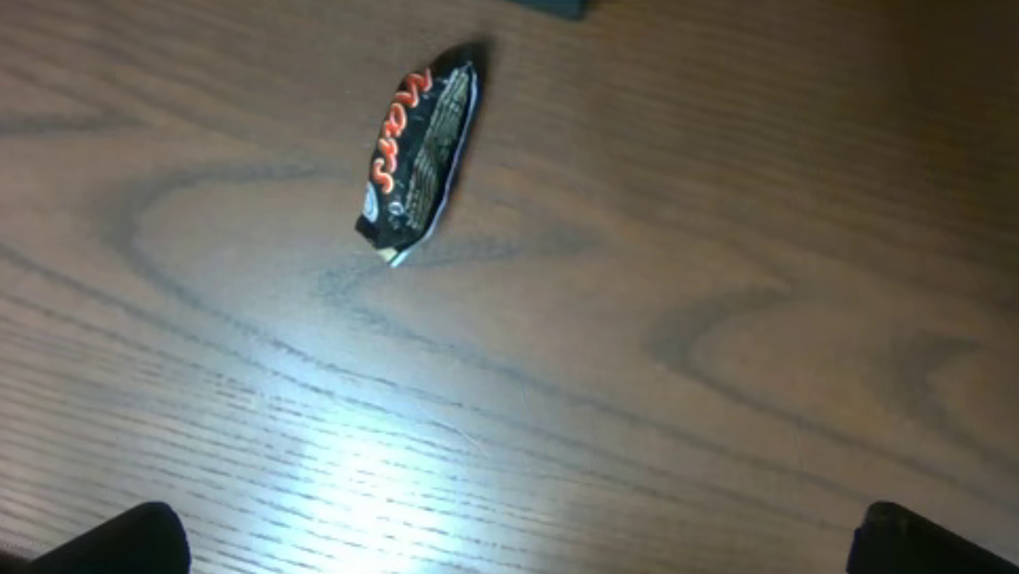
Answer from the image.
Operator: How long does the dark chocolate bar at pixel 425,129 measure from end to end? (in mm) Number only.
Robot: 87
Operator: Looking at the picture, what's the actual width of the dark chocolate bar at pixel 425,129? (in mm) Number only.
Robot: 32
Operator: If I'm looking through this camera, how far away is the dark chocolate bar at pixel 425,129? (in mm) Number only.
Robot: 248
